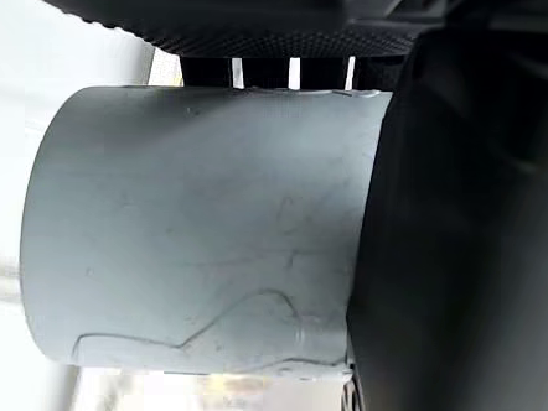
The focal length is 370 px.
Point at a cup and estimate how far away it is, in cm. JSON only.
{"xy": [190, 225], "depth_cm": 7.3}
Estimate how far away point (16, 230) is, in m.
0.775
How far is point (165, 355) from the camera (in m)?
0.076
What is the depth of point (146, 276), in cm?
7.3
